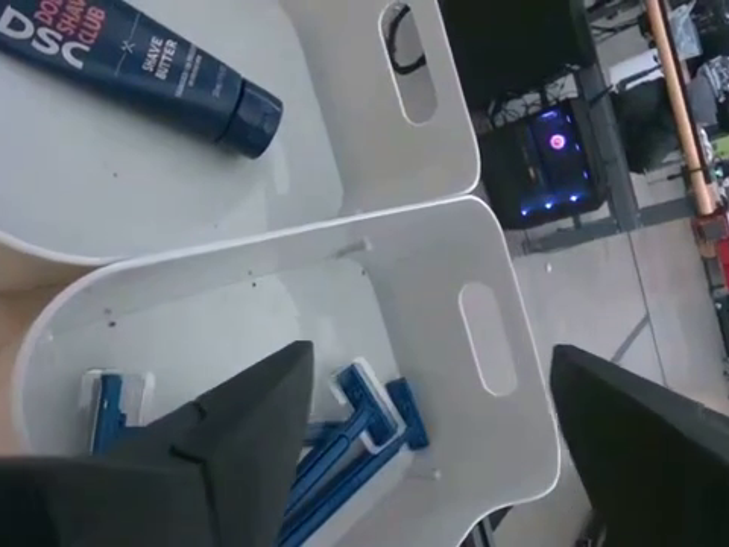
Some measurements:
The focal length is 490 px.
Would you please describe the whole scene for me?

Two white plastic bins with handle cutouts sit side by side, one holding a dark blue tube and the other holding several blue razors. Dark gripper fingers reach in from the bottom of the view. In the background on the right, there is a tiled floor, a black box with glowing blue and pink lights, and some assorted clutter.

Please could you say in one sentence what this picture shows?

The picture shows a gripper's view of two white bins containing shaving items, with a cluttered room in the background.

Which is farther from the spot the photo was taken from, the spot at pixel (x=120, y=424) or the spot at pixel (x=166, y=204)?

the spot at pixel (x=166, y=204)

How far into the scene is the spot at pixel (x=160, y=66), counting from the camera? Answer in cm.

18.1 cm

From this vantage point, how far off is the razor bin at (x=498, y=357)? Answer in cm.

23.7 cm

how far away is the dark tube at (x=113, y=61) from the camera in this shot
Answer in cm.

17.2 cm

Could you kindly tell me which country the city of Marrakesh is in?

Marrakesh is in Morocco.

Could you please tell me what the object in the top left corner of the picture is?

It is a dark blue tube of Dollar Shave Club shave butter.

